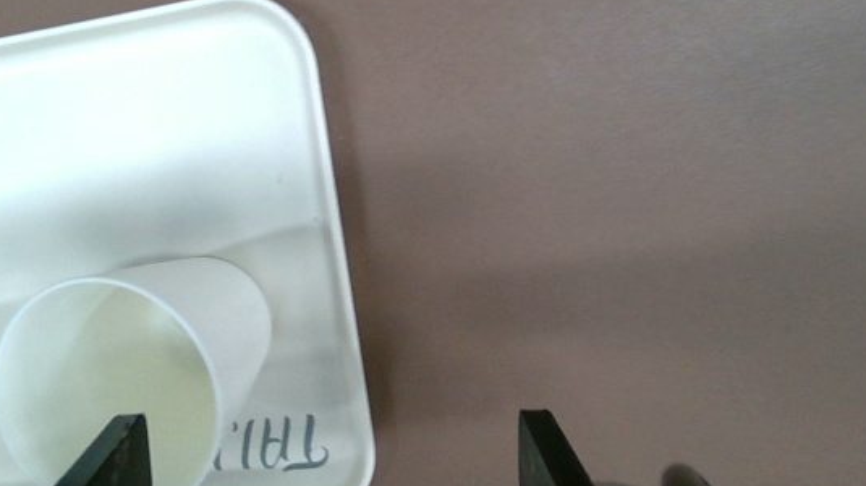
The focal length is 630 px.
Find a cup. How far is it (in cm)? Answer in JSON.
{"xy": [164, 341], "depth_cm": 27.5}
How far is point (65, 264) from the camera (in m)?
0.279
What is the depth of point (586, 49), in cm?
24.1
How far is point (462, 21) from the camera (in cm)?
24.6
